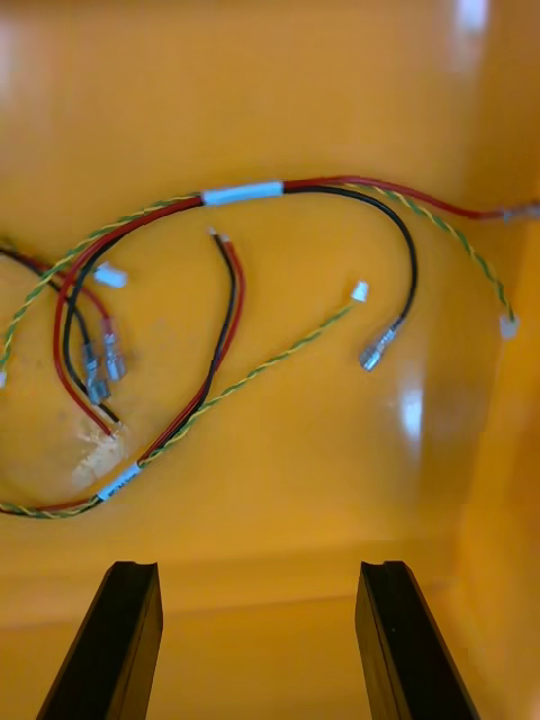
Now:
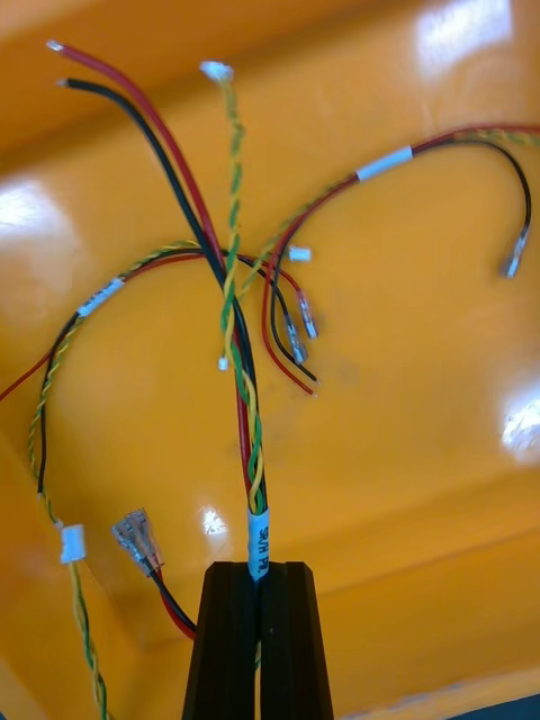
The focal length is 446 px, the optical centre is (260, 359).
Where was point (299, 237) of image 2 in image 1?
[114, 255]
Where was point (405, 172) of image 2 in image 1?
[270, 211]
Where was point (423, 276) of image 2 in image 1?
[267, 340]
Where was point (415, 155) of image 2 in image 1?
[287, 193]
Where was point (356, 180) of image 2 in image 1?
[199, 205]
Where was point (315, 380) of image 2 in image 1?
[116, 421]
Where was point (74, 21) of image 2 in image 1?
out of view
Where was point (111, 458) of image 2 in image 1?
out of view
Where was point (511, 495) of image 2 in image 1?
[317, 570]
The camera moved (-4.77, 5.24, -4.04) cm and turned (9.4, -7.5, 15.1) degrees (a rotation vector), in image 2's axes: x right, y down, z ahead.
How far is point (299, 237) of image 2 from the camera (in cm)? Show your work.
In image 1: (114, 255)
Lens distortion: small
Without the rotation = (114, 255) rotated by (-9.4, 7.5, -15.1) degrees = (166, 363)
Shift in x = 166 − 299 = -133 px
Pixels from centre = 166 − 260 = -94 px
Depth = (focal length × move right − pixels from centre × move ahead) ÷ shift = (446 × (-4.77) − (-94) × (-4.04)) ÷ (-133) = (-2127.42 − 379.76) ÷ (-133) = -2507.18 ÷ (-133) = 18.9 cm
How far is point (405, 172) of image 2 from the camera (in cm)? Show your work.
In image 1: (270, 211)
Lens distortion: small
Without the rotation = (270, 211) rotated by (-9.4, 7.5, -15.1) degrees = (298, 282)
Shift in y = 282 − 172 = 110 px
Pixels from centre = 282 − 359 = -77 px
Depth = (focal length × move down − pixels from centre × move ahead) ÷ shift = (446 × 5.24 − (-77) × (-4.04)) ÷ 110 = (2337.04 − 311.08) ÷ 110 = 2025.96 ÷ 110 = 18.4 cm
